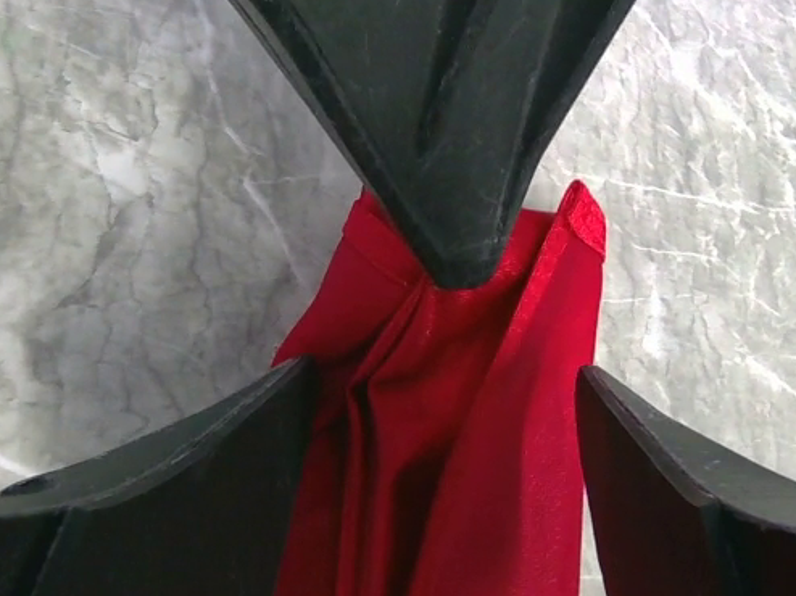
How far must the fingertips go to be at the cloth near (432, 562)?
=> Around 46 mm.
